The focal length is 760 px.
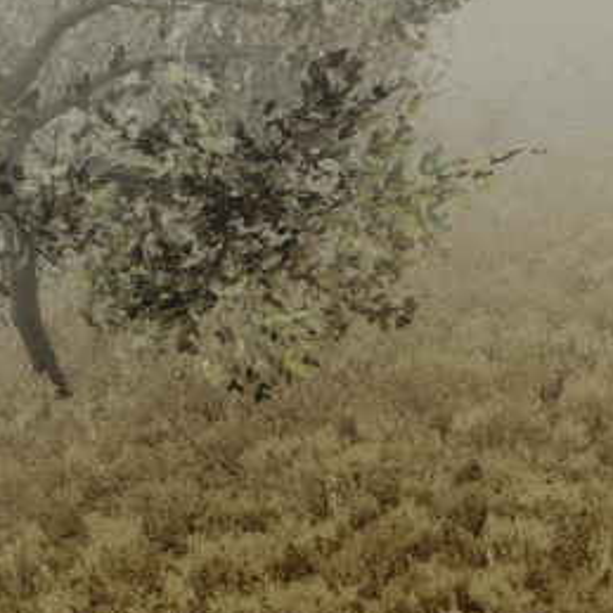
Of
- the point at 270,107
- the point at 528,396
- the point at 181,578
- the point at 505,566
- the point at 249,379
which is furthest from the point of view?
the point at 528,396

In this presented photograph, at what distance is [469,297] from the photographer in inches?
475

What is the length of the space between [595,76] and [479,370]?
34.8 meters

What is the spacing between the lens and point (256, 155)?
719 centimetres

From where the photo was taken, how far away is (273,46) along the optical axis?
40.6 ft

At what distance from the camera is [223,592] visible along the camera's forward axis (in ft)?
18.6

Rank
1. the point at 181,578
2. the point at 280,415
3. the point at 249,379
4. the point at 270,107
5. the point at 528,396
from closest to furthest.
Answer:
1. the point at 181,578
2. the point at 270,107
3. the point at 249,379
4. the point at 528,396
5. the point at 280,415

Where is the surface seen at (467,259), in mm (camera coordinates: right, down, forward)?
(2447, -604, 13620)

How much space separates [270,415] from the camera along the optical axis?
9.33 metres

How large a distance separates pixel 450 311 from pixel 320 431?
4.10m

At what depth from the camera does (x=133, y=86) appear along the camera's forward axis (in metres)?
12.9

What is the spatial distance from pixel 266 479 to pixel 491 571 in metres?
2.39

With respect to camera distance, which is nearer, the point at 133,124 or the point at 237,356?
the point at 237,356

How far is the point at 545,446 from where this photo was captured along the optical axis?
7.65 m

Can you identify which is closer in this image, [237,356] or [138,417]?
[237,356]

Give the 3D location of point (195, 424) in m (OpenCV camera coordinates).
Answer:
(-1.33, 1.43, 9.10)

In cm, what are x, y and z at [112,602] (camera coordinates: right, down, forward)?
(-158, 245, 584)

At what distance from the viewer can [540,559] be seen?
6240 mm

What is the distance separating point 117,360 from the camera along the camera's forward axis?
457 inches

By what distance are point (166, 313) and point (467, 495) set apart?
3.20 meters

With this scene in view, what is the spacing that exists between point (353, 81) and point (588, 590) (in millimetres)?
4153

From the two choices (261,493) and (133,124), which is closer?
(261,493)

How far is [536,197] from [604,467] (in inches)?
467
